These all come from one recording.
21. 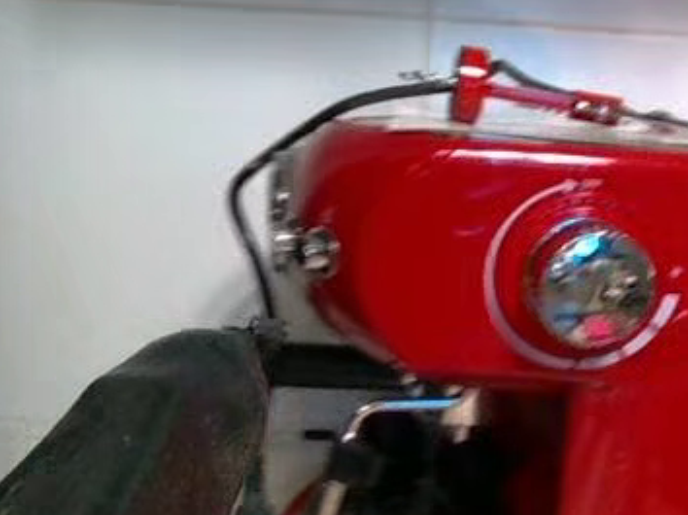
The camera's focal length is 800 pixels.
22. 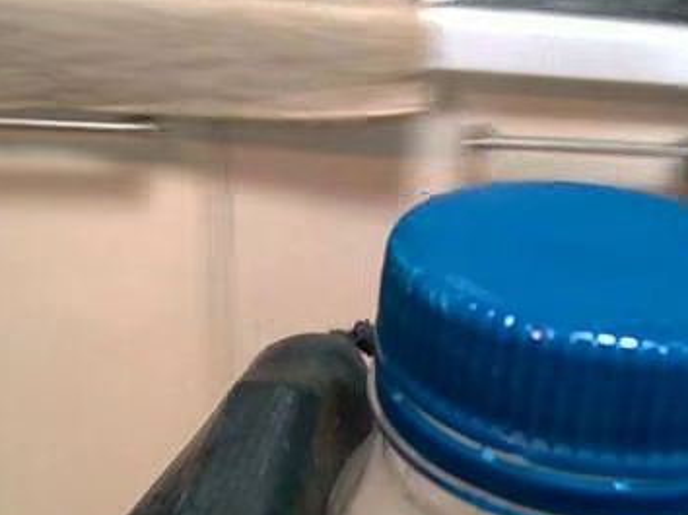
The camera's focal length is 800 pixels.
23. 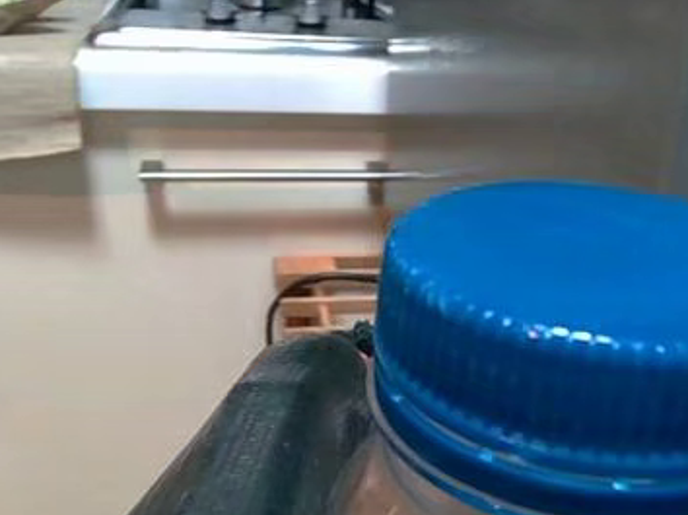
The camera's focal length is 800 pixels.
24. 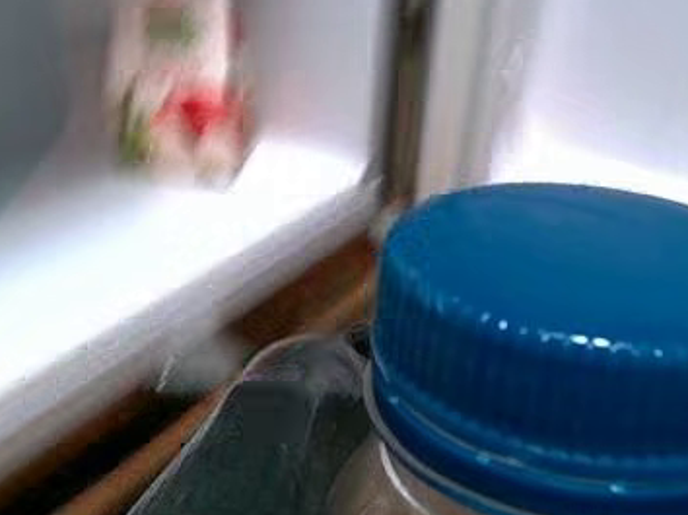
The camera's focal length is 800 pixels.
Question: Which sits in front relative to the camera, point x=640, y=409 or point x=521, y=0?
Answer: Point x=640, y=409 is nearer.

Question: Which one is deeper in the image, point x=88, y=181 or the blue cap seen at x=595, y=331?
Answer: Point x=88, y=181 lies farther out.

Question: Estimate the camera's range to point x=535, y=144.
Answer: Looks like 44.8 centimetres.

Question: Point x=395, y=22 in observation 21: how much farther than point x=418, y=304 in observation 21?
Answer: Point x=395, y=22 in observation 21 sits 20.7 centimetres further back.

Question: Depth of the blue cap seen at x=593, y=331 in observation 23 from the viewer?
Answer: It's roughly 5.4 centimetres from the lens.

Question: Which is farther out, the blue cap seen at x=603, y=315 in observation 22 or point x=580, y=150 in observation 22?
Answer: It would be point x=580, y=150 in observation 22.

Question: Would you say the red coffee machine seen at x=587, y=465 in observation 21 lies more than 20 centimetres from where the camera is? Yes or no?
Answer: Yes.

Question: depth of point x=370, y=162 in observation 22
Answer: Somewhere near 61.2 centimetres.

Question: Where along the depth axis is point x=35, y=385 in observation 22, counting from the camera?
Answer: 69.6 centimetres from the camera.

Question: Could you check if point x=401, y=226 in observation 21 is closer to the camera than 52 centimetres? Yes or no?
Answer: Yes.

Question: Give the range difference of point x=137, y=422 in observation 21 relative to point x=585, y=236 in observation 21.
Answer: Close to -21.0 centimetres.

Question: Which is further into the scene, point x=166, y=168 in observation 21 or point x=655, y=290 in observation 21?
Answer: Point x=166, y=168 in observation 21, it's more distant.

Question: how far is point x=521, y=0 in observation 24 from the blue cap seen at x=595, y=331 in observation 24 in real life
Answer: They're about 39.2 centimetres apart.

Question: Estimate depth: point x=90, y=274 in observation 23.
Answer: Its depth is about 69.0 centimetres.

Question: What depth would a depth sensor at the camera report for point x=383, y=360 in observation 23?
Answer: The camera is 6.5 centimetres from point x=383, y=360 in observation 23.

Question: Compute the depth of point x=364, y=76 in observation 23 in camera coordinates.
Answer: It's 63.6 centimetres away.

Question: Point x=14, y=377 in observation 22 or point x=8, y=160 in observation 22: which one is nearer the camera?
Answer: Looks like point x=8, y=160 in observation 22.

